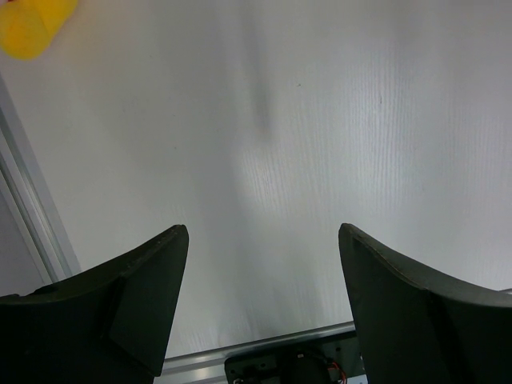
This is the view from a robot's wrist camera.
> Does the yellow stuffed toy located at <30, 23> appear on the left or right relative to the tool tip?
left
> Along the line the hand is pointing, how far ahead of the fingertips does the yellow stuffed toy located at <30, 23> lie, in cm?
15.5
